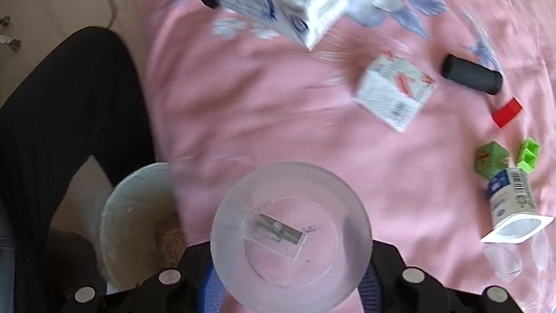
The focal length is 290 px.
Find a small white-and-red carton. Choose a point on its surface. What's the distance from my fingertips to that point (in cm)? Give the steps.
Where the fingertips would meet: at (292, 231), depth ≈ 12.9 cm
Small white-and-red carton: at (394, 90), depth ≈ 23.2 cm
Ahead = object depth - fingertip depth = 23.2 - 12.9 = 10.3 cm
Right of the fingertips ≈ 8.6 cm
Down from the fingertips ≈ -8.7 cm
Straight-line distance = √(ahead² + right² + down²) = √(10.3² + 8.6² + (-8.7)²) = 16.0 cm
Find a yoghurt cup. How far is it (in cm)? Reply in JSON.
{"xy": [513, 209], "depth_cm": 21.1}
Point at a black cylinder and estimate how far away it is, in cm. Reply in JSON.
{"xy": [470, 73], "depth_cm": 29.2}
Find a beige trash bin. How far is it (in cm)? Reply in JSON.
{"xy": [135, 215], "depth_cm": 51.5}
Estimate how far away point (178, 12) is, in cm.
29.9
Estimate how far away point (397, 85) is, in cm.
23.2
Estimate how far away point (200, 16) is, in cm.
29.2
